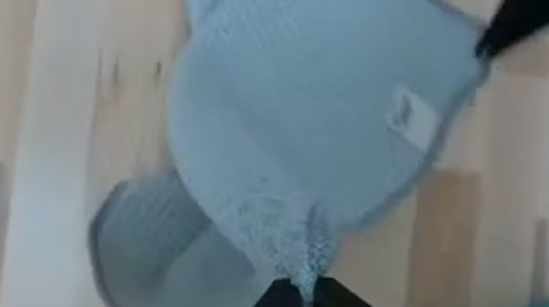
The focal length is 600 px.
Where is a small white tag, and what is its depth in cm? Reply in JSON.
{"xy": [410, 117], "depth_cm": 39.4}
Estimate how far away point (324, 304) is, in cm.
9.2
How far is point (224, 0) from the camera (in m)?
0.387
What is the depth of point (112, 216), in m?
0.378
